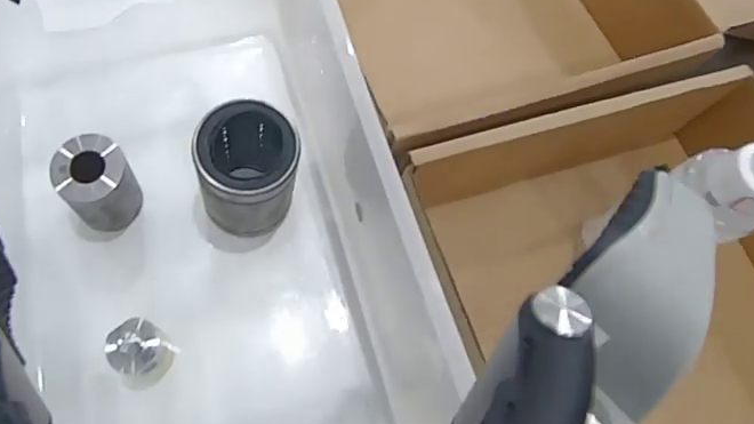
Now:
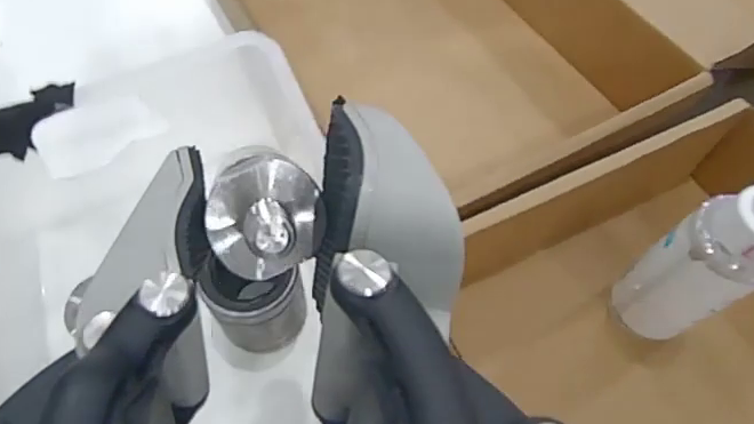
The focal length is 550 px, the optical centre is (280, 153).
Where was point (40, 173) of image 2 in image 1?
[34, 21]
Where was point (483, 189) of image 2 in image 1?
[480, 111]
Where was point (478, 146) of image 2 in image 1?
[481, 71]
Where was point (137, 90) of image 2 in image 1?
out of view
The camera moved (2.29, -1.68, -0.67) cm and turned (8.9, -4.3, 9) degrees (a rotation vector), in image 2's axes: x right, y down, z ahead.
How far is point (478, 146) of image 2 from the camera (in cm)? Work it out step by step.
In image 1: (481, 71)
Lens distortion: small
Without the rotation = (481, 71) rotated by (-8.9, 4.3, -9) degrees = (517, 122)
Disparity in x = 517 - 478 = 39 px
Pixels from centre = 517 - 280 = 237 px
Depth = (focal length · move right - pixels from centre · move ahead) / disparity = (550 · 2.29 - 237 · (-0.67)) / 39 = (1259.5 - (-158.79)) / 39 = 1418.29 / 39 = 36.4 cm
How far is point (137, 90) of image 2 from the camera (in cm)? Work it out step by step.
In image 1: out of view, so can't triangulate
Depth ≈ 31.0 cm
